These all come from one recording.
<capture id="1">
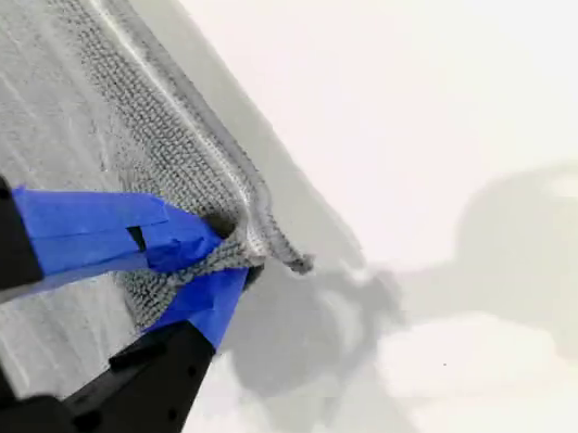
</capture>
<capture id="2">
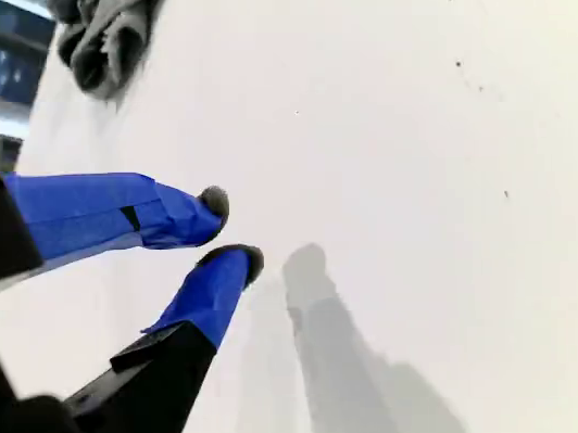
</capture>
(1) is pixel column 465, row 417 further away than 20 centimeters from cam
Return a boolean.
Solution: False
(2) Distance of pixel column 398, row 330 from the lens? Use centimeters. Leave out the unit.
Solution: 13.5
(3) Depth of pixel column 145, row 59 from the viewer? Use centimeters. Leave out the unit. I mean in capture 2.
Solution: 33.2
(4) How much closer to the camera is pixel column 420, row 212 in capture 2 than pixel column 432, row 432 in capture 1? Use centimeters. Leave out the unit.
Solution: 3.8
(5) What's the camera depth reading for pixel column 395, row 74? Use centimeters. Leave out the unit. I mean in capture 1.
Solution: 14.6
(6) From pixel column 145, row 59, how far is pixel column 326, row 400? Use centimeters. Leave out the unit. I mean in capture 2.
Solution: 26.7
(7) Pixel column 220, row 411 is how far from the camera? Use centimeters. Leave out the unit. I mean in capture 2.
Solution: 19.5
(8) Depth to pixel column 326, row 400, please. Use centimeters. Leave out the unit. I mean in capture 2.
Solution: 15.2
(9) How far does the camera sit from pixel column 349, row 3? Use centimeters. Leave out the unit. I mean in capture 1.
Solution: 14.7
